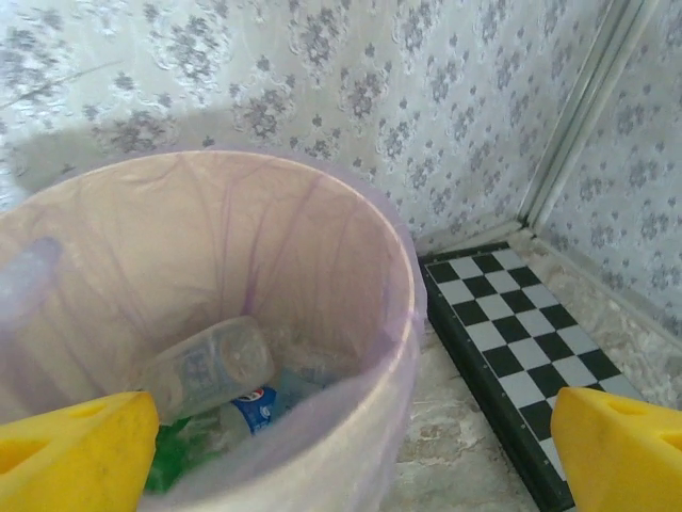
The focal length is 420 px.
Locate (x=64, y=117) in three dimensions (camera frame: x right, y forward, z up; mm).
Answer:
(-213, 313, 105)

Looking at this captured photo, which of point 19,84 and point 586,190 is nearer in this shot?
point 19,84

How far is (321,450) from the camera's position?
17.1cm

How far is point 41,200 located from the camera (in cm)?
27.5

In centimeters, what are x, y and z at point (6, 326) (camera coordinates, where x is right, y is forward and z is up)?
(-20.6, 25.1, -4.3)

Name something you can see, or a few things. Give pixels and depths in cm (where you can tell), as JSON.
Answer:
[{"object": "translucent pink bag", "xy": [405, 309], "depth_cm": 22.9}, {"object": "crumpled clear bottle", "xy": [208, 368]}, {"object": "blue label", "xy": [257, 405], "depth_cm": 36.9}]

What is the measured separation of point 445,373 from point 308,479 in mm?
414

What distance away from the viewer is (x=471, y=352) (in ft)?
1.718

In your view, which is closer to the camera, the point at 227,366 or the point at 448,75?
the point at 227,366

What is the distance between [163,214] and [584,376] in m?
0.507

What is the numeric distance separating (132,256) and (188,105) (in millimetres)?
137

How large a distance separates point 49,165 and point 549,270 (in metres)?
0.698

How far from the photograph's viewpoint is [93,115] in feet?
1.059

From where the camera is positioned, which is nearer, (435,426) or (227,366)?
(227,366)

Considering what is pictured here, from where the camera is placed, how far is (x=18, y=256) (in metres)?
0.263

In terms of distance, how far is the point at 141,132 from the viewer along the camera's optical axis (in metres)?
0.350

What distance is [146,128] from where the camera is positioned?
13.79 inches

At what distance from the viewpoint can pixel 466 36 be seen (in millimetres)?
476
